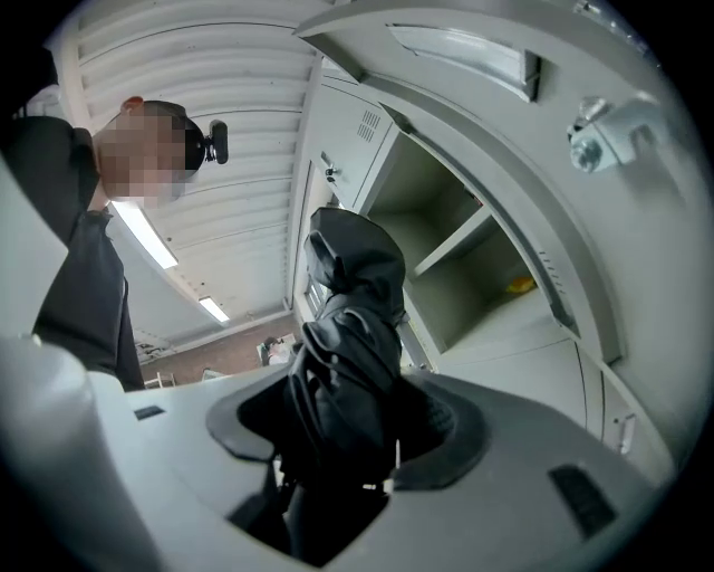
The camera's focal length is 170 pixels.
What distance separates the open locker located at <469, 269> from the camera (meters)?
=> 0.566 meters
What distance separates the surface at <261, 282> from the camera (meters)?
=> 3.346 meters
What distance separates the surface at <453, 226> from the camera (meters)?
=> 0.580 meters
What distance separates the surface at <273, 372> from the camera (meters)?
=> 0.084 meters
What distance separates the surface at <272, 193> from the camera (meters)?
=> 1.818 meters
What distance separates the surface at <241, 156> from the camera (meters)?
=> 1.251 meters
